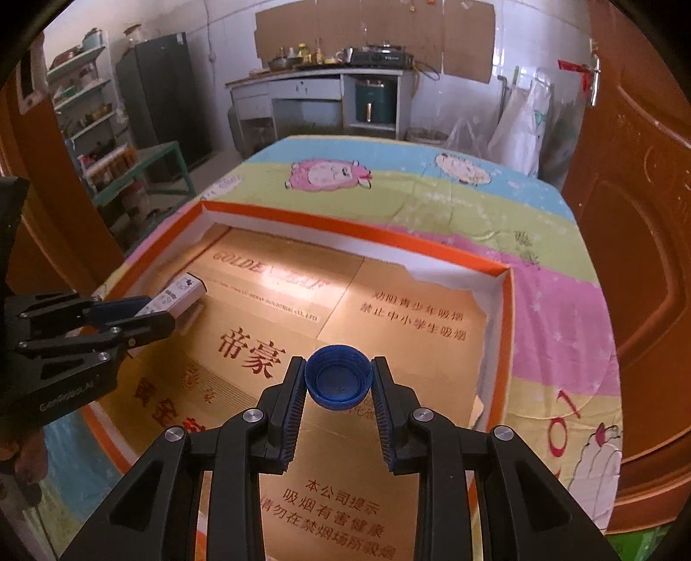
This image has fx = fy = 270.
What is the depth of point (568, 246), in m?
0.227
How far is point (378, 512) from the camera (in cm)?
10.2
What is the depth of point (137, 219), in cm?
139.6
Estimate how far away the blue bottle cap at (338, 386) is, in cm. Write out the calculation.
Actual size ≈ 2.9 cm
Edge pixels: (338, 344), (338, 411)
Size in the image = 411 − 344 = 67 px
Distance from the camera = focal length × actual size / size in the image = 270 × 2.9 / 67 = 11.7 cm
